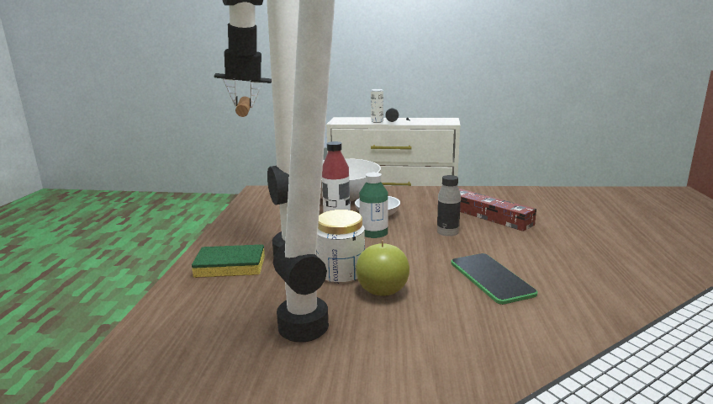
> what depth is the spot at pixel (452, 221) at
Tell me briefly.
Approximately 94.9 cm.
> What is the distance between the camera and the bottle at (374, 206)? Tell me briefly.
I'd say 93.7 cm.
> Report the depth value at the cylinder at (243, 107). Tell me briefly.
109.2 cm.
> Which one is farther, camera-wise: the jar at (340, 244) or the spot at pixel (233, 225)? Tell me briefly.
I'd go with the spot at pixel (233, 225).
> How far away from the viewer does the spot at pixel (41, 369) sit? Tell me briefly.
Approximately 184.8 cm.
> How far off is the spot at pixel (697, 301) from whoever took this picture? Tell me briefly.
Depth: 68.7 cm.
